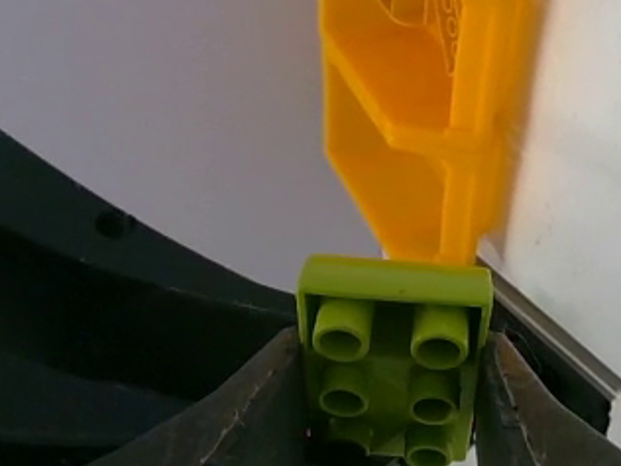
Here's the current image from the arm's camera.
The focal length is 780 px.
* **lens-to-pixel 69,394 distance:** 15.9 cm
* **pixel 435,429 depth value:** 14.4 cm
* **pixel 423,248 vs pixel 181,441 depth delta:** 50.8 cm
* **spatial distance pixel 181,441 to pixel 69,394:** 7.5 cm
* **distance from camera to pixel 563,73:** 44.3 cm
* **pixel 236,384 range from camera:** 11.3 cm
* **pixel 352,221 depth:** 83.1 cm
